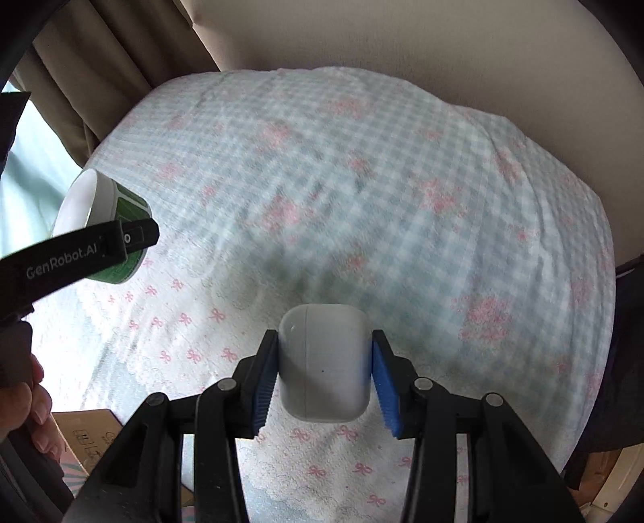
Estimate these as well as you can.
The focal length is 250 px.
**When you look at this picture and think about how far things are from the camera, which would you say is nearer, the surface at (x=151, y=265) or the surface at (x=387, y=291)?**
The surface at (x=387, y=291)

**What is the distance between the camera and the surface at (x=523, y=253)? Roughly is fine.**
20 centimetres

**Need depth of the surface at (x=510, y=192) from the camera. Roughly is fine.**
22 centimetres

